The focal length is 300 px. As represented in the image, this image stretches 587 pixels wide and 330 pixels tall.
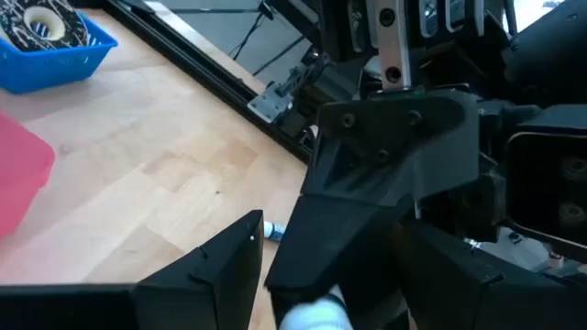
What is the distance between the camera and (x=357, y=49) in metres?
0.125

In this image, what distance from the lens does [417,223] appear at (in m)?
0.093

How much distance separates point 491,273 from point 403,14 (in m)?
0.088

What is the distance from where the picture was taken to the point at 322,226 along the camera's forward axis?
81mm

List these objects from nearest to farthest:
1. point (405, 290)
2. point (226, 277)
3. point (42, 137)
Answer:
point (226, 277) < point (405, 290) < point (42, 137)

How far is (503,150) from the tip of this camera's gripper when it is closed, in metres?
0.075

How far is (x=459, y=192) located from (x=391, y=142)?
4.1cm

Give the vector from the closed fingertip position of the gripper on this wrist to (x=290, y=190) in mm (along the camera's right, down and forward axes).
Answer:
(-18, 12, 332)

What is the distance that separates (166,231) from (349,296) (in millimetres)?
240

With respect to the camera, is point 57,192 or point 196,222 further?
point 196,222

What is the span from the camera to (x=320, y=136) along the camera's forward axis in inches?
4.56

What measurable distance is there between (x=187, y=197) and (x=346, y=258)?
276 millimetres

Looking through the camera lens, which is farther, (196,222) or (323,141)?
(196,222)

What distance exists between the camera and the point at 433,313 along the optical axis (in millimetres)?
77

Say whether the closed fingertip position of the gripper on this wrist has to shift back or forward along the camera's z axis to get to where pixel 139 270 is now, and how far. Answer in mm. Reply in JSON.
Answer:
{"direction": "forward", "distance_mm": 130}

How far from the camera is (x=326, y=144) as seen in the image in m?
0.111

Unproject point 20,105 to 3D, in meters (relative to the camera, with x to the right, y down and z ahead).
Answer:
(-0.259, -0.059, 0.277)

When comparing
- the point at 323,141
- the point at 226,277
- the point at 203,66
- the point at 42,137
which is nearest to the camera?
the point at 226,277

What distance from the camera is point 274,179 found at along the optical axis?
438 mm

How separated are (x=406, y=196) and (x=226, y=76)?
0.501m

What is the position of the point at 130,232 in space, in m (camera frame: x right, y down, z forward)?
(-0.144, 0.055, 0.258)

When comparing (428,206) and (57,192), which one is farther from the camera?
(57,192)

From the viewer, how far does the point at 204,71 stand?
50.2 centimetres

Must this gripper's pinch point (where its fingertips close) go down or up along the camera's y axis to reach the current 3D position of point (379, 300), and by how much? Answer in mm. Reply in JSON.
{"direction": "down", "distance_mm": 22}

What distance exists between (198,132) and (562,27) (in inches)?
14.71

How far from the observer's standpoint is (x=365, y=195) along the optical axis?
8.6 cm

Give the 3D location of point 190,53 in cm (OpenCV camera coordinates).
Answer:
(-18.5, -20.3, 52.0)
